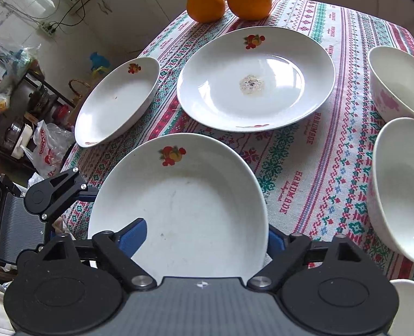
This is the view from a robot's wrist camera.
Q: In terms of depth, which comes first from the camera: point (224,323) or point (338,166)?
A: Point (224,323).
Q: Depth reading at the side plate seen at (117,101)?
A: 319 mm.
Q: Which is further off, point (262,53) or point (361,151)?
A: Point (262,53).
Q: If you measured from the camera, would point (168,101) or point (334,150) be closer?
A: Point (334,150).
